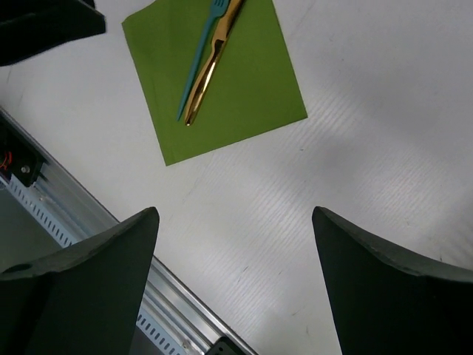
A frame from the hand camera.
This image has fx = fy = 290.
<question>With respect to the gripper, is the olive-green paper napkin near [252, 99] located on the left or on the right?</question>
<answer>right</answer>
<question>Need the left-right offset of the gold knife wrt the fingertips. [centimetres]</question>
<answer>1.2 cm left</answer>
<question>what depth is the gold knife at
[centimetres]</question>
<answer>32.9 cm</answer>
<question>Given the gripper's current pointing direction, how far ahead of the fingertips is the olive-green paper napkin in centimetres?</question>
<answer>20.5 cm</answer>
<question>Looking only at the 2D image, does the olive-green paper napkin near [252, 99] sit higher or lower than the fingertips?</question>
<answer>higher</answer>
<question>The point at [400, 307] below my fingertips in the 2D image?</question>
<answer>yes</answer>
